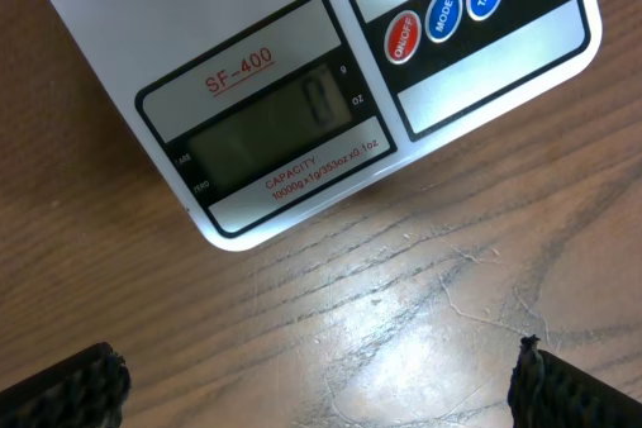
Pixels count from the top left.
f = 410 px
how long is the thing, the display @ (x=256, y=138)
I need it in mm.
52
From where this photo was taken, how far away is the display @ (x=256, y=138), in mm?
135
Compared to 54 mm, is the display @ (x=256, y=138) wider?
Nope.
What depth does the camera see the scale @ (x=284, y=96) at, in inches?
5
